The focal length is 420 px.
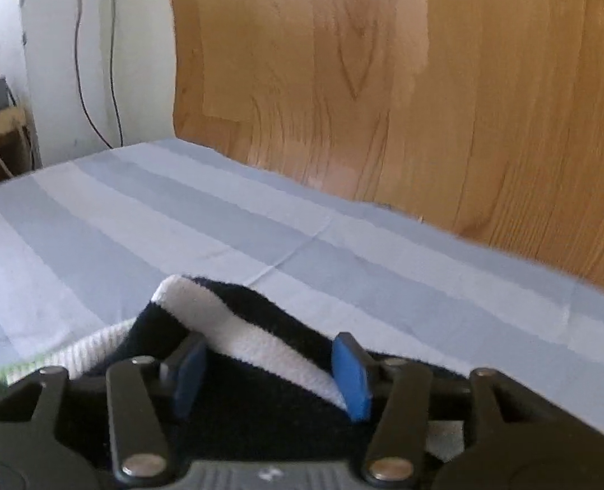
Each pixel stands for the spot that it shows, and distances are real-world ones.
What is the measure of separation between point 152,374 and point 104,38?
37.11 inches

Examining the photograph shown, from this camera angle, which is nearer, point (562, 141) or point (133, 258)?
point (133, 258)

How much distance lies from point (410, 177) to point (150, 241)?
10.60 inches

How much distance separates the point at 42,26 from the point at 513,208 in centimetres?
93.4

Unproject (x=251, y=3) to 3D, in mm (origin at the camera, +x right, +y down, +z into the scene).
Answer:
(-55, -285, 428)

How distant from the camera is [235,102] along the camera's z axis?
1.651ft

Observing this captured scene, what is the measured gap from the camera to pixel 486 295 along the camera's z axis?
236mm

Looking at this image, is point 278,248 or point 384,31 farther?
point 384,31

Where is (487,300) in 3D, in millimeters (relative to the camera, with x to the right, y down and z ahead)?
(112, 33, 232)

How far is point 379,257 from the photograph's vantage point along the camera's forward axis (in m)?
0.263

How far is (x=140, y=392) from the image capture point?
0.247 feet

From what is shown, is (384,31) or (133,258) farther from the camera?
(384,31)

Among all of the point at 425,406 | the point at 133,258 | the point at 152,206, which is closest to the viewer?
the point at 425,406

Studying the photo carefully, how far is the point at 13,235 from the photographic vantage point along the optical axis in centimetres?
24.7

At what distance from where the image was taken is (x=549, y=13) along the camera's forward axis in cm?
26.6

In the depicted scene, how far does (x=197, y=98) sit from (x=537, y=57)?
42.9cm

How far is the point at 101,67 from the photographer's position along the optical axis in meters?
0.795

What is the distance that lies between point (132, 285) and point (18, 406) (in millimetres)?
152

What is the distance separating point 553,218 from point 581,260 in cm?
5.1

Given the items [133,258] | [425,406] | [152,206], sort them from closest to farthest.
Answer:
1. [425,406]
2. [133,258]
3. [152,206]

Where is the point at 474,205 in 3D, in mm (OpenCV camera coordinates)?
(169, -39, 381)

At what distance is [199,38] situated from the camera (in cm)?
49.2

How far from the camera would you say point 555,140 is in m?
0.311
